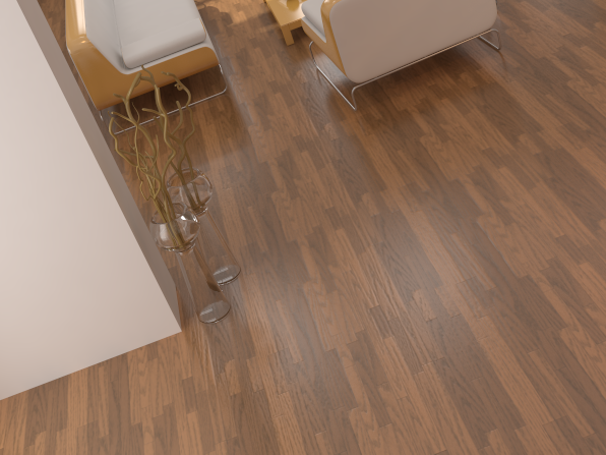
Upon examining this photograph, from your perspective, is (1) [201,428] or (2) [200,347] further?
(2) [200,347]

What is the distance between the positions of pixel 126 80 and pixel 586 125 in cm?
276

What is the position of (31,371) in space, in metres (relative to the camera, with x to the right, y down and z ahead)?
(-1.15, 0.60, 3.82)

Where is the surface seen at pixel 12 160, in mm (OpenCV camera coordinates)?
(-1069, -248, 3313)

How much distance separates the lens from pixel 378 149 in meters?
4.59

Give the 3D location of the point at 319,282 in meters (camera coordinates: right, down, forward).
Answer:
(0.07, 0.23, 3.86)

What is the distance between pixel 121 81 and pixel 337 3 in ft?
5.22

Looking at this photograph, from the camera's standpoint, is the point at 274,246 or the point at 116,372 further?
the point at 274,246

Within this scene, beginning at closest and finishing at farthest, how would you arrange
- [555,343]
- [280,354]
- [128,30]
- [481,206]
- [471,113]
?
[555,343], [280,354], [481,206], [471,113], [128,30]

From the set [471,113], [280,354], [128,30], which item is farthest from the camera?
[128,30]

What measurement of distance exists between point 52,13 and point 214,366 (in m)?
5.58

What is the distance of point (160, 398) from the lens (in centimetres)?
357

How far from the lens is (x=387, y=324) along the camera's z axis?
352 cm

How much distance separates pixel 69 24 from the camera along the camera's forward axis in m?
5.59

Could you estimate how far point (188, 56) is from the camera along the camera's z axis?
5513 millimetres

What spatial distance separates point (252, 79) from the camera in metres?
5.73

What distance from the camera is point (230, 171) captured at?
4.86m

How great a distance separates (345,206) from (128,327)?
1.16m

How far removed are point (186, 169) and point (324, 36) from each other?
1569 mm

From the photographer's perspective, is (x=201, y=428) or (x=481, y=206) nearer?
(x=201, y=428)

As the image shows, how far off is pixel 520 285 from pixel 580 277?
0.22 meters

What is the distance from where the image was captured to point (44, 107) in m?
3.23

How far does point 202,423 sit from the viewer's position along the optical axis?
3.39 m
